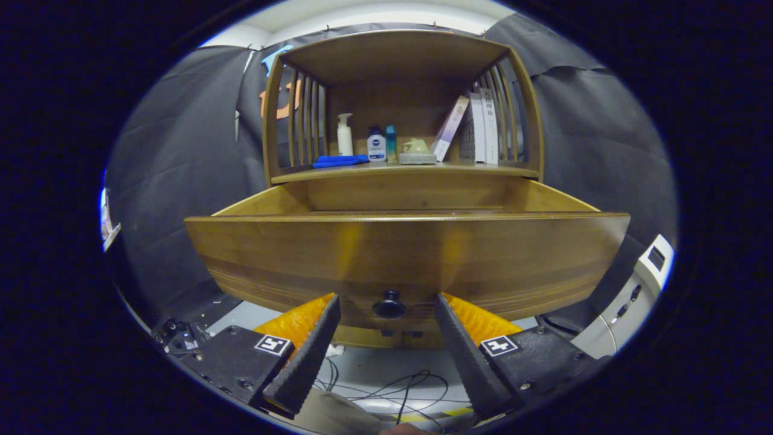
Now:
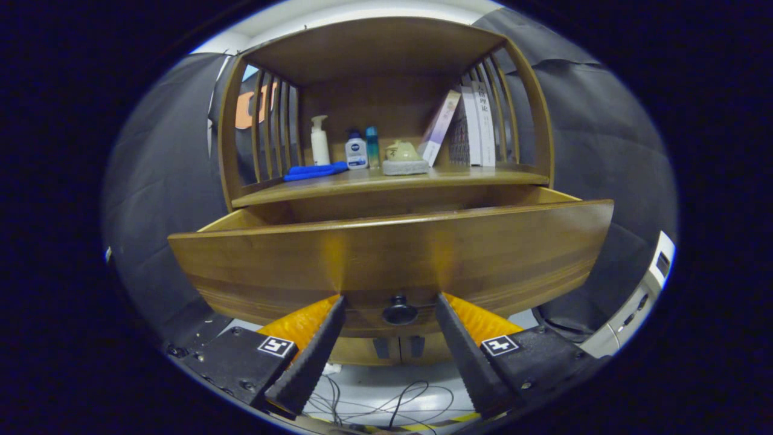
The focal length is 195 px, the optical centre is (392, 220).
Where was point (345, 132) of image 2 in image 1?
[367, 129]
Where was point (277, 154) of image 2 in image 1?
[308, 144]
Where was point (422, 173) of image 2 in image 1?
[431, 163]
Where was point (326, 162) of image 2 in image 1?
[350, 153]
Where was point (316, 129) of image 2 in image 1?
[342, 125]
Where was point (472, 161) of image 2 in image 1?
[477, 158]
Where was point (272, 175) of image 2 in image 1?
[303, 161]
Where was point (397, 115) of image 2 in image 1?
[414, 116]
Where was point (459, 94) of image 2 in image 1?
[468, 100]
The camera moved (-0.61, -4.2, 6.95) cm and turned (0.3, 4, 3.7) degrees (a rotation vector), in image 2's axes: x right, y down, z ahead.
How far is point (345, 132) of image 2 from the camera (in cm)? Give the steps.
Same point in image 1: (367, 129)
Lens distortion: too large to triangulate
Estimated depth ≈ 52.2 cm
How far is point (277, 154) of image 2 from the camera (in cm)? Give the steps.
Same point in image 1: (308, 144)
Lens distortion: too large to triangulate
Estimated depth ≈ 40.0 cm
